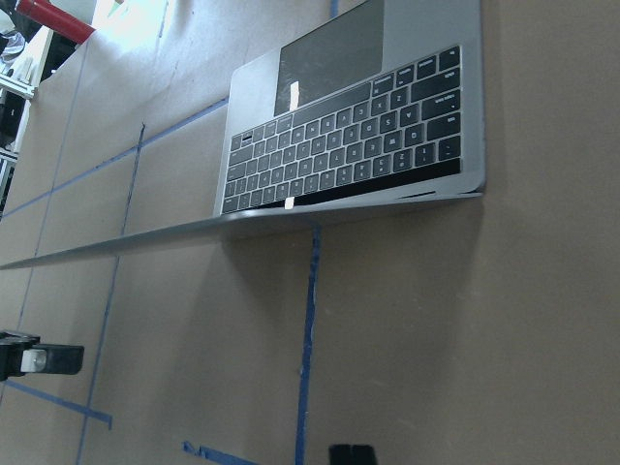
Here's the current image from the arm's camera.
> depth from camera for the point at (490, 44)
Maybe 0.327 m.
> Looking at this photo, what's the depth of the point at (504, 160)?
Depth: 0.298 m.
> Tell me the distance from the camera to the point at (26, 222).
Maybe 1.069 m.
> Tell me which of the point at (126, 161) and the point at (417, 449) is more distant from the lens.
The point at (126, 161) is further away.
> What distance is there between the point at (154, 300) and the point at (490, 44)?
roughly 0.465 m
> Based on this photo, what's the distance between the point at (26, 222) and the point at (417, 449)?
They're about 1.093 m apart.
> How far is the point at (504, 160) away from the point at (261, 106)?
Best guess: 0.288 m.
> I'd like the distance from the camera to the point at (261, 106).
Depth: 0.499 m.
